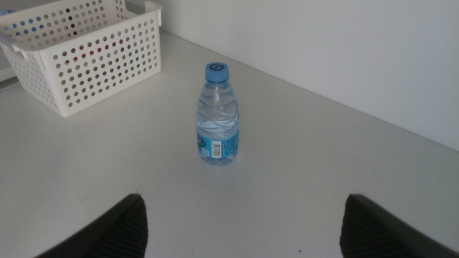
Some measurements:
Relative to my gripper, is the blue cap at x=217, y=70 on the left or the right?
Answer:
left
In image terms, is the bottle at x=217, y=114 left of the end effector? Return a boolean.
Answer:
true
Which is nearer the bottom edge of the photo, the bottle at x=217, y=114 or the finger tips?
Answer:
the finger tips
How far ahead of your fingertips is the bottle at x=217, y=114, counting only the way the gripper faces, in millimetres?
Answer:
329
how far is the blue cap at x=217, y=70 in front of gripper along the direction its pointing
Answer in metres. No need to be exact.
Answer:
0.32
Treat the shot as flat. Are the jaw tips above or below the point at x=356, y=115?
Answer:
below
